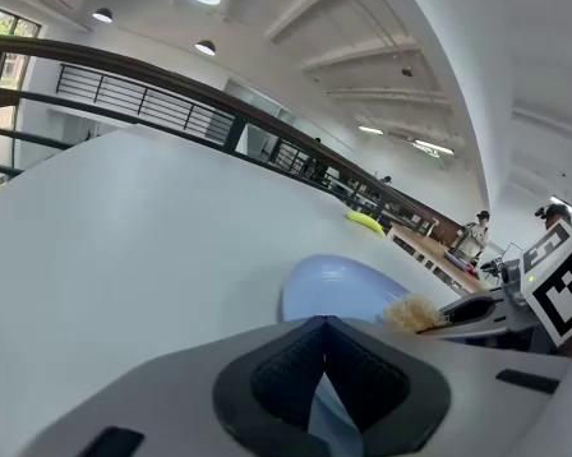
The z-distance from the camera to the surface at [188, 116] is 4.95 meters.
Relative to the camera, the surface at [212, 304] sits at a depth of 0.17 meters.
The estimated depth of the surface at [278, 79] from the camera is 4.92 meters.
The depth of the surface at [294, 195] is 0.64 meters.
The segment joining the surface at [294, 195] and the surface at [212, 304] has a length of 0.51 meters.
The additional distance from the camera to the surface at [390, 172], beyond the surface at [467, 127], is 3.79 meters.
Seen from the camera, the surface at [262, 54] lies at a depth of 4.41 meters.
